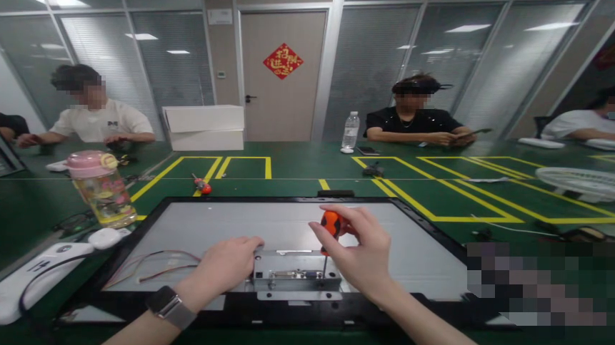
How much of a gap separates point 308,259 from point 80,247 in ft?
1.350

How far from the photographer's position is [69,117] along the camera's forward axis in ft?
3.954

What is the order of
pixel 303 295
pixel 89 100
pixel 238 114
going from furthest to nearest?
pixel 89 100, pixel 238 114, pixel 303 295

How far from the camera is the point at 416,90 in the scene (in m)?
1.594

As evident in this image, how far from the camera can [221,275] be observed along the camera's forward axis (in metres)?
0.268

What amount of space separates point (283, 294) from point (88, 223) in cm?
47.9

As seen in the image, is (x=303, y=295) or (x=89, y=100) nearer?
(x=303, y=295)

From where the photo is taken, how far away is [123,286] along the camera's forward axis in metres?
0.269

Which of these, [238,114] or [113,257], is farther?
[238,114]

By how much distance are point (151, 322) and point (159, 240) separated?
20.0cm

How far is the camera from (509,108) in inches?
166.47

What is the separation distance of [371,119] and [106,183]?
165.6 cm

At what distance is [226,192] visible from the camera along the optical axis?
0.594 m

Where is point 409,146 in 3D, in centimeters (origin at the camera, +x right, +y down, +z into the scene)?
(51.5, -17.9, 132.3)

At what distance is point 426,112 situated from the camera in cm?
169.6

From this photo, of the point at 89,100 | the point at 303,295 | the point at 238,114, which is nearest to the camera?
the point at 303,295

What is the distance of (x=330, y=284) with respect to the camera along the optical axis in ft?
1.083

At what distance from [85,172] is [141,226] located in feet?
0.597

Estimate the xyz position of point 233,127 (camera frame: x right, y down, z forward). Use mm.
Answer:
(-353, -280, 989)

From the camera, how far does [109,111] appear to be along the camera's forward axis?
4.011 feet

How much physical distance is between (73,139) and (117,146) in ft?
2.262

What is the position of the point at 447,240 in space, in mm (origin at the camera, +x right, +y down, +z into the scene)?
(255, 173, 486)

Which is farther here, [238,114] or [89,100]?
[89,100]
